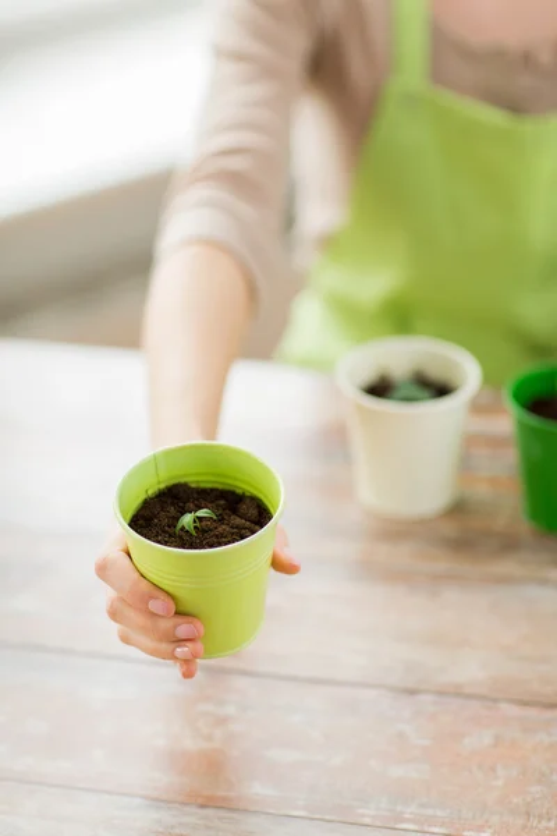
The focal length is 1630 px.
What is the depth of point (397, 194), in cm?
150.3
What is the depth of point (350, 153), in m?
1.544
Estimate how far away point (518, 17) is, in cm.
143.9
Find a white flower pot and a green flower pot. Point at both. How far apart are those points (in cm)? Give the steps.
White flower pot: pixel (407, 429), depth ≈ 120.8 cm
Green flower pot: pixel (208, 570), depth ≈ 94.7 cm
Difference across the image ≈ 15.8 cm
Depth difference = 120.8 - 94.7 = 26.1 cm
Distance = √(difference across the image² + depth difference²) = √(15.8² + 26.1²) = 30.5 cm
